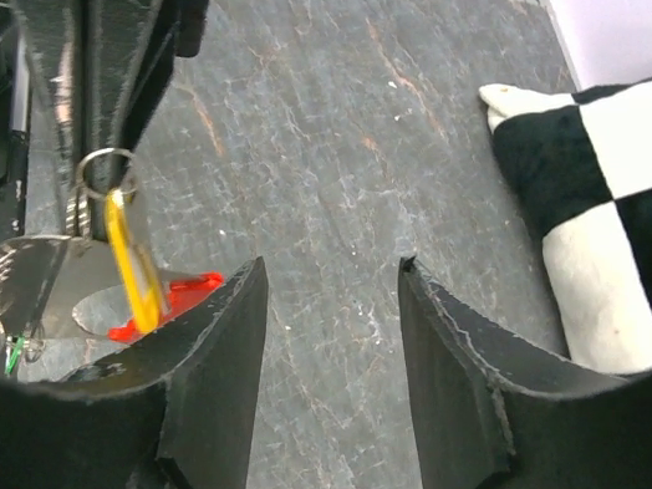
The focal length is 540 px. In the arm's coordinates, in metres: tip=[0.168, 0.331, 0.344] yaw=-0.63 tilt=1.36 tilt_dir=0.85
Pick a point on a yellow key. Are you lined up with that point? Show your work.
Yellow key: pixel (137, 270)
Spot straight below the gripper: (176, 402)
Offset right in the image ≈ -0.051 m
Offset up in the image ≈ 0.006 m
Image right, in the arm's axes = (cos(yaw), sin(yaw)) = (cos(-0.63), sin(-0.63)) = (0.808, -0.589)
Image up, in the arm's axes = (-sin(yaw), cos(yaw)) = (0.589, 0.808)
Move = offset right × image right + offset up × image up = -0.051 × (0.808, -0.589) + 0.006 × (0.589, 0.808) = (-0.038, 0.035) m
Goal = tip + move = (0.168, 0.331) + (-0.038, 0.035) = (0.130, 0.366) m
Distance to move = √((-0.038)² + 0.035²) = 0.052 m
Lined up (within 0.02 m)? 0.052 ≥ 0.02, so no
